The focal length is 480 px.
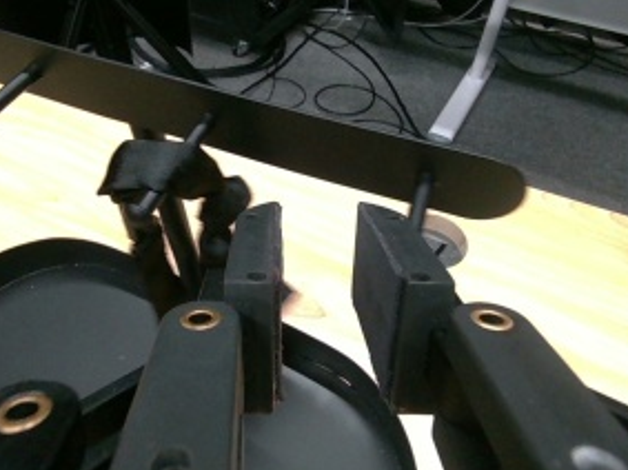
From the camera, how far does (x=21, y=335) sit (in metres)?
0.291

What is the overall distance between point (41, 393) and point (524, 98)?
1690mm

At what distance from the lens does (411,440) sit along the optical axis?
26.7cm

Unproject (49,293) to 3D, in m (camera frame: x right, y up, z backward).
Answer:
(-0.177, -0.039, -0.310)

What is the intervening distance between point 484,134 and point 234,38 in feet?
2.926

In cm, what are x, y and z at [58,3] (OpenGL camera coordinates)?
(-73.2, 66.6, -131.5)

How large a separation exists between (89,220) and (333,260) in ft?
0.614

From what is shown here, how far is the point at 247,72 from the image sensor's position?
1.591m

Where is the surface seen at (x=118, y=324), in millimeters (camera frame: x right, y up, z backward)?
(-124, -57, -298)

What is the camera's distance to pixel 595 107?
4.994 feet

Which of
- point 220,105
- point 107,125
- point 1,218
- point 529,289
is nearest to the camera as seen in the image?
point 220,105

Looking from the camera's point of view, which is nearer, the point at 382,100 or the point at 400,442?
the point at 400,442

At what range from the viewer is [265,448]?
25.6 centimetres

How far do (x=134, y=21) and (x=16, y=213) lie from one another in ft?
3.892

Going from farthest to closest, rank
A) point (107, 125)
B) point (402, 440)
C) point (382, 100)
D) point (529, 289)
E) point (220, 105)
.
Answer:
1. point (382, 100)
2. point (107, 125)
3. point (529, 289)
4. point (402, 440)
5. point (220, 105)

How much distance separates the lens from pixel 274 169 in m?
0.393

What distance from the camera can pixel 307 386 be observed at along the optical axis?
0.277 meters

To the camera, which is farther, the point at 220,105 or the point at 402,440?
the point at 402,440

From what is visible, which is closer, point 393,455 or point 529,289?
point 393,455

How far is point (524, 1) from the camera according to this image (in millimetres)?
1389

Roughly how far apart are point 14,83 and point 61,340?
194 millimetres

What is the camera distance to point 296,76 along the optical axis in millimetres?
1583

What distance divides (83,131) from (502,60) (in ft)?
5.192
